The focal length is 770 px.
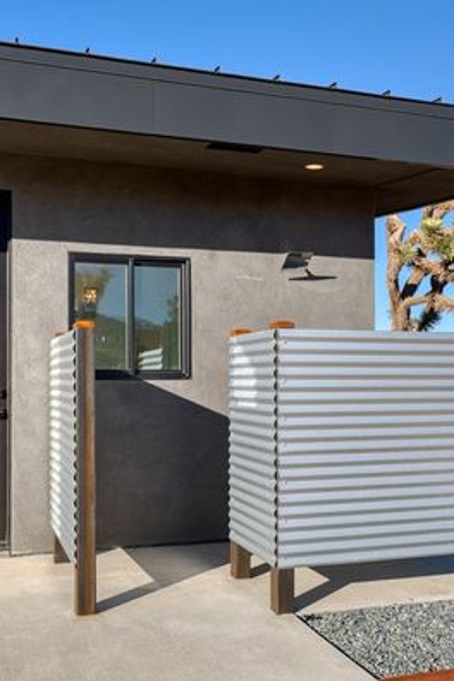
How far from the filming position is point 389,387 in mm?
4342

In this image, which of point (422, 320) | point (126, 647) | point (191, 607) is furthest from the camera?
point (422, 320)

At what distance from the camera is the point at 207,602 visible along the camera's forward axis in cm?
428

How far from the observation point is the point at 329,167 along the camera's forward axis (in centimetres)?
573

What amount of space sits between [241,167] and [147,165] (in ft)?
2.30

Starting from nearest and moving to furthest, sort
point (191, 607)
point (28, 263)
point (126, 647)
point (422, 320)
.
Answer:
point (126, 647) < point (191, 607) < point (28, 263) < point (422, 320)

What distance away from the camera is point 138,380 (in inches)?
226

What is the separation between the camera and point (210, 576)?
484 centimetres

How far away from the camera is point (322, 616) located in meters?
4.10

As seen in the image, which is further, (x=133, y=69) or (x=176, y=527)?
(x=176, y=527)

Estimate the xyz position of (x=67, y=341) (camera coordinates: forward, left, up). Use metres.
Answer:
(4.48, 0.93, -0.01)

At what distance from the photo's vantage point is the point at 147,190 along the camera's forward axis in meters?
5.84

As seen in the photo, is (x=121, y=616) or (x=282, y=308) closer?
(x=121, y=616)

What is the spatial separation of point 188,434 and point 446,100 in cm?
300

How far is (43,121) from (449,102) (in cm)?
275

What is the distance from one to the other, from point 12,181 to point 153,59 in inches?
55.4

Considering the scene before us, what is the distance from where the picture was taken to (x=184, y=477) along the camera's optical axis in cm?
585

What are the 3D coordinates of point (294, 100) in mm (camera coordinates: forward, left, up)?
(5056, -433, 1536)

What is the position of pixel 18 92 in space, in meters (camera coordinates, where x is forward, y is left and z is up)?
(4.47, 1.20, 1.42)

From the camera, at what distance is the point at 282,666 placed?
3357 mm

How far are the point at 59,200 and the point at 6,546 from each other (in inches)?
98.8

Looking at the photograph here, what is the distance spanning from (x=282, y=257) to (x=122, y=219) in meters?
1.32

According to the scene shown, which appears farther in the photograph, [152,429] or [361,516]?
[152,429]
